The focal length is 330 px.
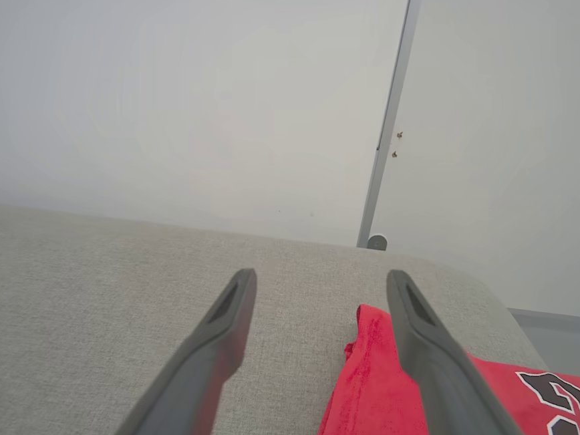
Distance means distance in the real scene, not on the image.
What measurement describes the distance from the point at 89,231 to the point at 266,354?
0.947 feet

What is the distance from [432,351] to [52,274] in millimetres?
376

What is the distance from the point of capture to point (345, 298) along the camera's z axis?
352 mm

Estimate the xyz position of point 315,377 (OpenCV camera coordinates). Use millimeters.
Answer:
(20, 128, 261)

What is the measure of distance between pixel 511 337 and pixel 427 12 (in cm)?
49.6

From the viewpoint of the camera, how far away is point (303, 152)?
605 mm

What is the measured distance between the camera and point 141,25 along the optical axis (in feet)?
1.718

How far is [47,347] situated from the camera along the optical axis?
261 millimetres

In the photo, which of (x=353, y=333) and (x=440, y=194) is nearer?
(x=353, y=333)

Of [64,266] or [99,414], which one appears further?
[64,266]

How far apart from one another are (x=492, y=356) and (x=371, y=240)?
1.388ft

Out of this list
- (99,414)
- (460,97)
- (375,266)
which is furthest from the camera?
(460,97)

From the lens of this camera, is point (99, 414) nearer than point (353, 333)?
Yes

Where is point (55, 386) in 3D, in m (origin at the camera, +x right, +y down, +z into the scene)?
(-0.164, 0.118, 0.236)

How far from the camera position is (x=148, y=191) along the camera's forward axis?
26.12 inches

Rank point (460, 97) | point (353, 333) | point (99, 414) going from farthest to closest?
1. point (460, 97)
2. point (353, 333)
3. point (99, 414)

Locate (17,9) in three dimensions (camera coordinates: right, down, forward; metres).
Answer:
(-0.420, -0.322, 0.517)

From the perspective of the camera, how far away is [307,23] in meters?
0.506

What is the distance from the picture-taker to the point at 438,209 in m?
0.678

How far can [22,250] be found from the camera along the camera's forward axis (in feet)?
1.217

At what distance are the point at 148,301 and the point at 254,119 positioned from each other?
374 millimetres

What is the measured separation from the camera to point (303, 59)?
0.532 metres

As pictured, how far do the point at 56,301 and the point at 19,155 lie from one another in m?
0.498
